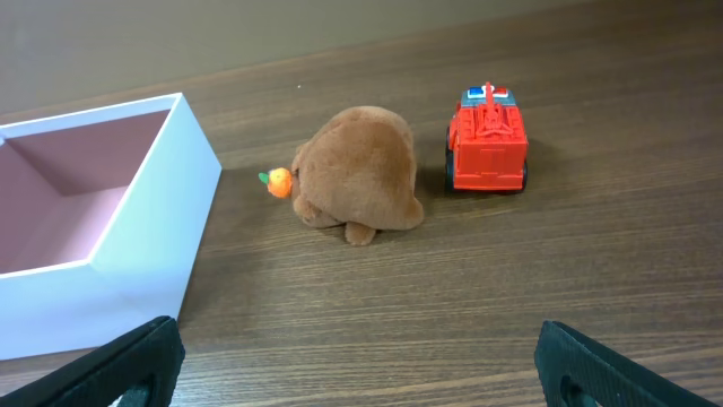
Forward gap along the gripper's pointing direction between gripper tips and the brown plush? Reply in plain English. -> About 16.5 centimetres along the axis.
